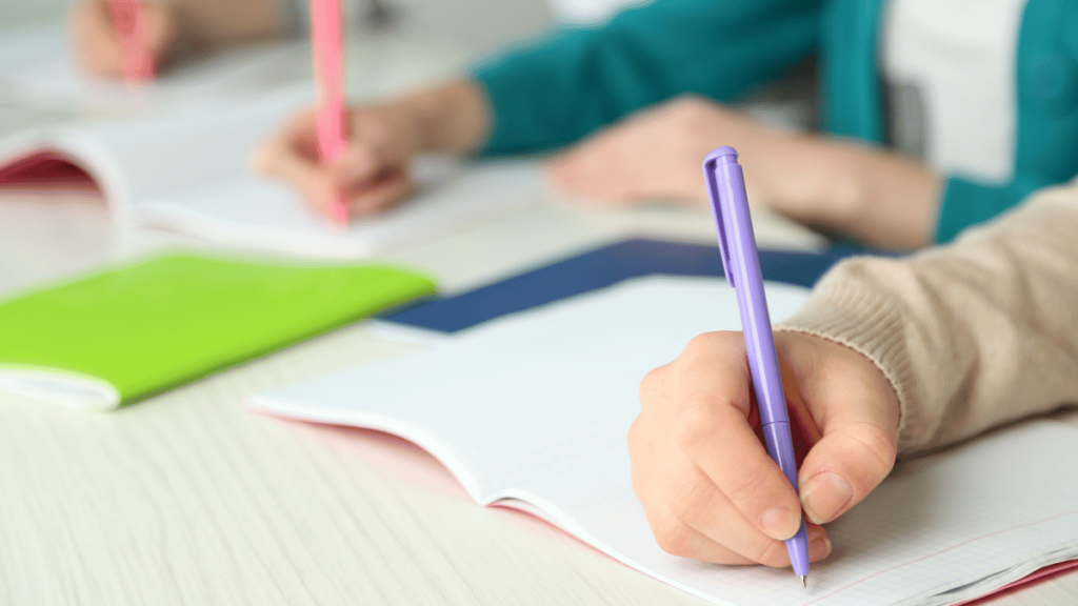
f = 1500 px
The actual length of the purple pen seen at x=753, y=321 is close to 0.13m.
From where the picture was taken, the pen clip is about 0.45m away.
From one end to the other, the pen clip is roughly 0.04m.
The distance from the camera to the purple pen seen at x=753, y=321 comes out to 0.45m.
